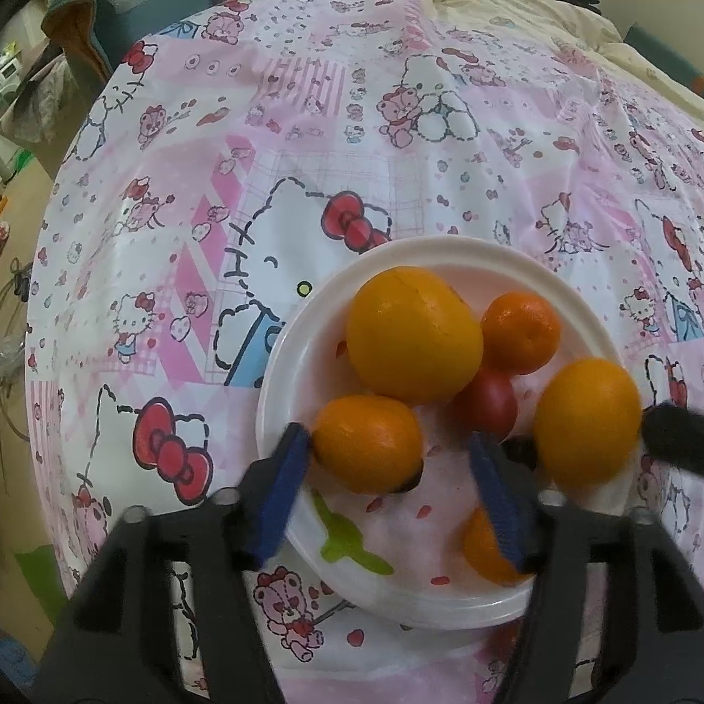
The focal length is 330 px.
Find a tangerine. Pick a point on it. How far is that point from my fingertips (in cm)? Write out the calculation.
Where the fingertips would meet: at (387, 434), depth ≈ 13.1 cm
Tangerine: at (365, 438), depth ≈ 11.6 cm
Ahead = object depth - fingertip depth = 11.6 - 13.1 = -1.5 cm
Right of the fingertips ≈ -0.8 cm
Down from the fingertips ≈ -0.2 cm
Total distance = sqrt(ahead^2 + right^2 + down^2) = sqrt((-1.5)^2 + (-0.8)^2 + (-0.2)^2) = 1.7 cm
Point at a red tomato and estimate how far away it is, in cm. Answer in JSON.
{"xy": [486, 406], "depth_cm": 14.7}
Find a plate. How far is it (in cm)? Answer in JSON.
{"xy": [402, 568], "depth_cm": 12.7}
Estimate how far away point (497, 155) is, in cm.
22.4
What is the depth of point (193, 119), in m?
0.187
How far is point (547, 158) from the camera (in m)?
0.233
